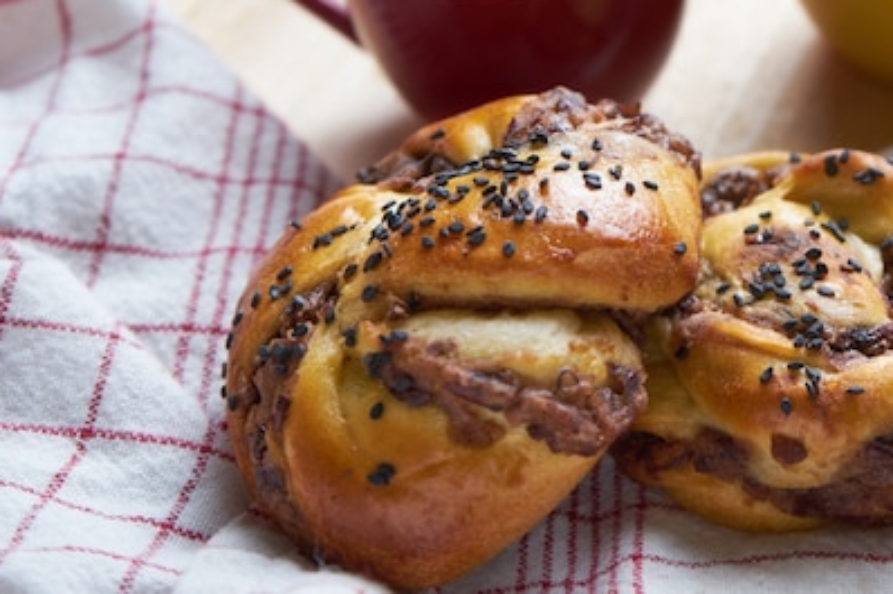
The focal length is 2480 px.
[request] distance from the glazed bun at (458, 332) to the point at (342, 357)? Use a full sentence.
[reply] The point at (342, 357) lies at a distance from the glazed bun at (458, 332) of about 1 inch.
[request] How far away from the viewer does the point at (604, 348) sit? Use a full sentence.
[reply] From the viewpoint of this photo, the point at (604, 348) is 18 inches away.
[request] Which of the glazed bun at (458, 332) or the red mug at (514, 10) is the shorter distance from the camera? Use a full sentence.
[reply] In this photo, of the glazed bun at (458, 332) and the red mug at (514, 10), the one closer to the camera is the glazed bun.
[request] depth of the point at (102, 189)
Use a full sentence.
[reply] In camera coordinates, the point at (102, 189) has a depth of 21 inches.
